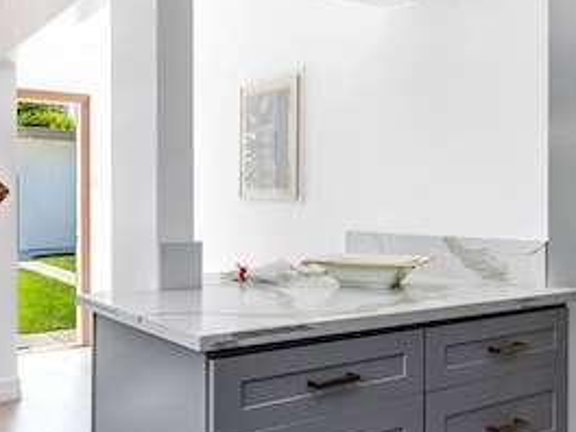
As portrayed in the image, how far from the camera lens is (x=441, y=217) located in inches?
106

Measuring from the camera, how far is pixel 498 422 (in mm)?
2141

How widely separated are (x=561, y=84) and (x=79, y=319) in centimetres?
422

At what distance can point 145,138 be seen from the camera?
2100 mm

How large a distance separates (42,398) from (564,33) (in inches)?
130

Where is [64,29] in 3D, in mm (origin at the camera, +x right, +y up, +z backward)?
(-1078, 899, -3032)

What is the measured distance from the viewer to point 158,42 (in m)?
2.05

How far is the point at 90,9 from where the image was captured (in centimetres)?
273

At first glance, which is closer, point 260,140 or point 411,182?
point 411,182

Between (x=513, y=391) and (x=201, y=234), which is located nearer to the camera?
(x=513, y=391)

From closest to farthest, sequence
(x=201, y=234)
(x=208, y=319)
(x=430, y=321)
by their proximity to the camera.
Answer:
(x=208, y=319), (x=430, y=321), (x=201, y=234)

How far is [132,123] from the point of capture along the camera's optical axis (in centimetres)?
217

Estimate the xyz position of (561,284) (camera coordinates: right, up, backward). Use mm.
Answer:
(894, -231, -2439)

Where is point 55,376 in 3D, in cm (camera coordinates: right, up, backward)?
(-161, -111, -435)

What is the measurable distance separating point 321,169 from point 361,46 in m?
0.61

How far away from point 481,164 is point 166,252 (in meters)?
1.21

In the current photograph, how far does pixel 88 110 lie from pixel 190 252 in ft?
11.2

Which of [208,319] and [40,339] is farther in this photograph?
[40,339]

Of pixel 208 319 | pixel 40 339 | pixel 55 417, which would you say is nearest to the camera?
pixel 208 319

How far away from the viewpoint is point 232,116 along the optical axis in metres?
3.95

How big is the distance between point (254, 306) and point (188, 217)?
49 cm

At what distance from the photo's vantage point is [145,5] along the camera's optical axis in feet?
6.87

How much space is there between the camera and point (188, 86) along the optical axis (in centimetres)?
214
